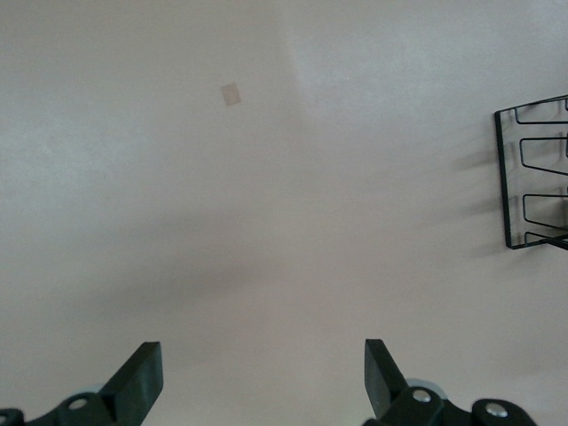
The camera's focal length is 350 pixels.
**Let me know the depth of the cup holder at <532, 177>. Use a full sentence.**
The distance between the camera and the cup holder at <532, 177> comes out to 54.7 cm.

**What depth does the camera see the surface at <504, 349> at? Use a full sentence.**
The depth of the surface at <504, 349> is 61.2 cm.

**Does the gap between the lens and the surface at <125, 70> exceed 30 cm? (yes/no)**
yes

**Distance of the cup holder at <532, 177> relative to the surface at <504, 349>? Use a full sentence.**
The actual distance between the surface at <504, 349> and the cup holder at <532, 177> is close to 30.7 cm.

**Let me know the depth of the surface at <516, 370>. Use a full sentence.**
The surface at <516, 370> appears at a camera distance of 62.1 cm.

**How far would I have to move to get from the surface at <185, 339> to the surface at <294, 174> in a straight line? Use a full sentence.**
The 3D distance between the surface at <185, 339> and the surface at <294, 174> comes to 34.2 cm.

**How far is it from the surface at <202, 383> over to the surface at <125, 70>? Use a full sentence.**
The vector from the surface at <202, 383> to the surface at <125, 70> has a length of 53.6 cm.

